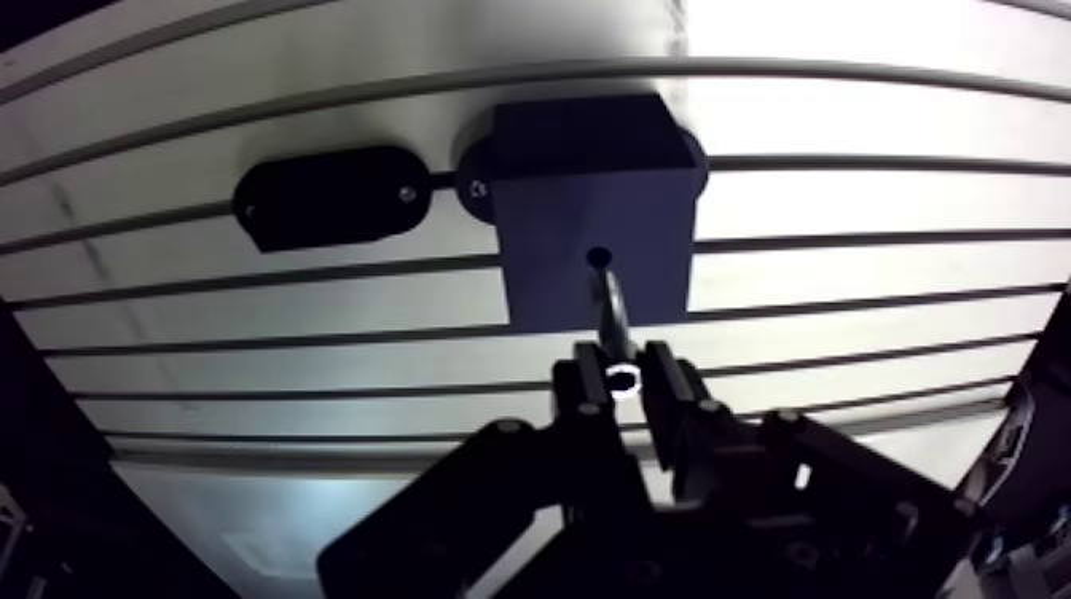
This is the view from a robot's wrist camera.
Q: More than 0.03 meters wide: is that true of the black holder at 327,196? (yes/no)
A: yes
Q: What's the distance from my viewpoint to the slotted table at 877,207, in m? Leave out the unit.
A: 0.289
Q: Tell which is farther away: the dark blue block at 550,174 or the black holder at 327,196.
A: black holder
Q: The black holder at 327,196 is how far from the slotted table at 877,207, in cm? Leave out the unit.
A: 28.7
